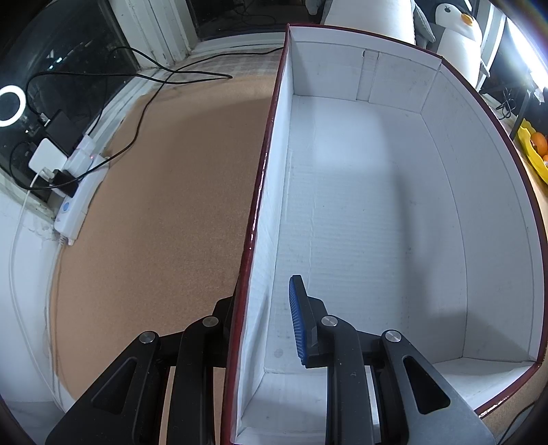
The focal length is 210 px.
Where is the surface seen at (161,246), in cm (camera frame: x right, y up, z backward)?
(-9.9, -1.7, -17.4)

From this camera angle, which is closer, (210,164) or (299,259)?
(299,259)

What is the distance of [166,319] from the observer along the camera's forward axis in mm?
149

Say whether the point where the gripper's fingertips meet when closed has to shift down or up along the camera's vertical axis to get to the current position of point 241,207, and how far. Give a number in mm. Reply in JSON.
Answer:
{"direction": "up", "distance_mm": 52}

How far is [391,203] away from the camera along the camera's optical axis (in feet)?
0.55

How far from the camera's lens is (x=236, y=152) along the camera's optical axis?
20.5 cm

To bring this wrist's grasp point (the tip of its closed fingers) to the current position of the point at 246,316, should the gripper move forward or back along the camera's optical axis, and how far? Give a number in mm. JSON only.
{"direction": "back", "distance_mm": 62}

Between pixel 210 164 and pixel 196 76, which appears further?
pixel 196 76

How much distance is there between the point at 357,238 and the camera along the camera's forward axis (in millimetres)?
159

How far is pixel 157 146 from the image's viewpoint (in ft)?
0.74

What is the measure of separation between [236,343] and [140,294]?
14.7 centimetres

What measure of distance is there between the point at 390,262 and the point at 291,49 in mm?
231

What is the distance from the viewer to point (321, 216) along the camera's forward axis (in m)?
0.17

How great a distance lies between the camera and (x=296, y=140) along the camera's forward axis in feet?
0.66

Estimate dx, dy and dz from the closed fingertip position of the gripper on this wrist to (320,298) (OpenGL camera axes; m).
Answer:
(0.037, -0.017, -0.014)

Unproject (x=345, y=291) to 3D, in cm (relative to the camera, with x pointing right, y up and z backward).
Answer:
(5.6, -4.8, -14.5)

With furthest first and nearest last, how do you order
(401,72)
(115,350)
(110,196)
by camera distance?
(110,196)
(401,72)
(115,350)

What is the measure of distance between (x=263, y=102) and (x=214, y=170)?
120 millimetres

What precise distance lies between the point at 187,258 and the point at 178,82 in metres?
0.34

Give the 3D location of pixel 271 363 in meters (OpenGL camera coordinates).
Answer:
(0.001, -0.099, -0.129)

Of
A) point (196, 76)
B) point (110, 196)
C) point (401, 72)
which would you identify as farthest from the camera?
point (196, 76)

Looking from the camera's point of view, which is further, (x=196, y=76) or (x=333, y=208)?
(x=196, y=76)

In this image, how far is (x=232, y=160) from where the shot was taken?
201 millimetres

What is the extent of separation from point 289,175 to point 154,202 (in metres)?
0.14

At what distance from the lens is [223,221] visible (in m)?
0.18

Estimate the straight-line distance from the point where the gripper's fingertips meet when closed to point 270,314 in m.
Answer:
0.03

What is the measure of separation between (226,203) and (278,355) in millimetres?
133
